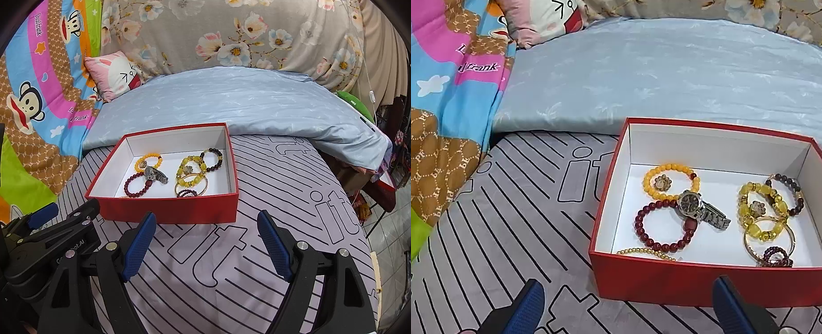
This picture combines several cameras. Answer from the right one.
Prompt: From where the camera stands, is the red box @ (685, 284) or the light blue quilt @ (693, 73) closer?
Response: The red box, by the look of it.

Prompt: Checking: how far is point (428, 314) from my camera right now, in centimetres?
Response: It's 18.3 centimetres away.

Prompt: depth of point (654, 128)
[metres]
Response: 0.305 metres.

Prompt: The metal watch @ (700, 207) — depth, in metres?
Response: Depth: 0.253 metres.

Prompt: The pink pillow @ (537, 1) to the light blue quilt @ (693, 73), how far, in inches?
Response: Around 22.6 inches.

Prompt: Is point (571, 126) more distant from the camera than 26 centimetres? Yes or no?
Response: Yes

